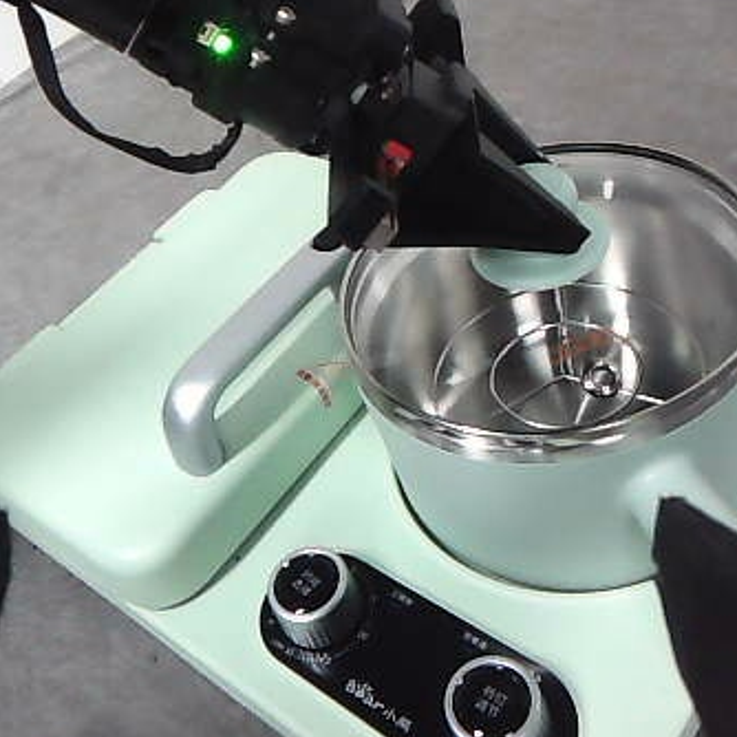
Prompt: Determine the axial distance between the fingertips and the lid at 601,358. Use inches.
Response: 9.6 in

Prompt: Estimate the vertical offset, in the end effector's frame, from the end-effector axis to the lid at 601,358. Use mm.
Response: Down by 90 mm

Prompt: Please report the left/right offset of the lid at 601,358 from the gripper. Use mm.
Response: Right by 104 mm

